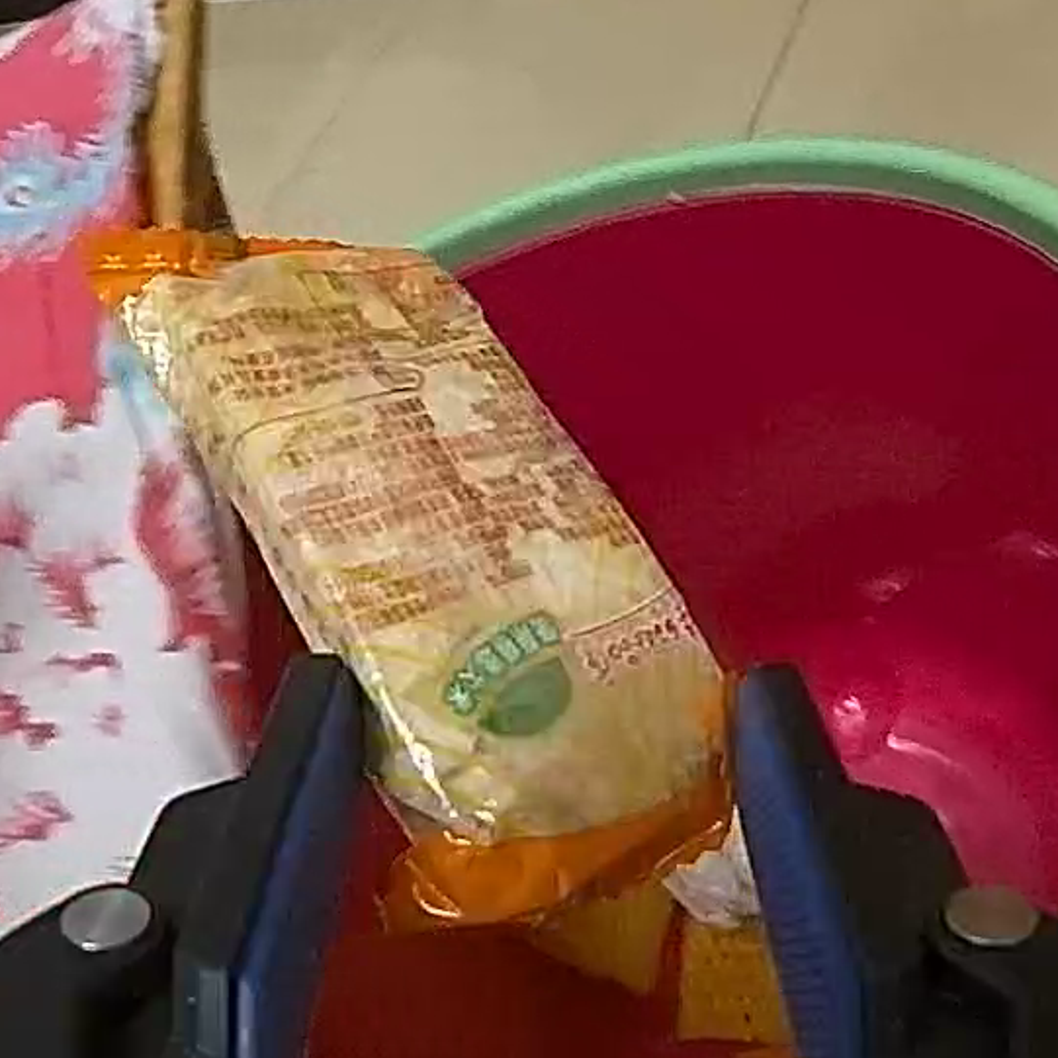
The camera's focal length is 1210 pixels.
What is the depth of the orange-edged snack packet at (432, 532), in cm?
13.9
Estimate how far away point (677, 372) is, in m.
0.333
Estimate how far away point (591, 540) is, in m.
0.131
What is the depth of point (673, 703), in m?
0.120
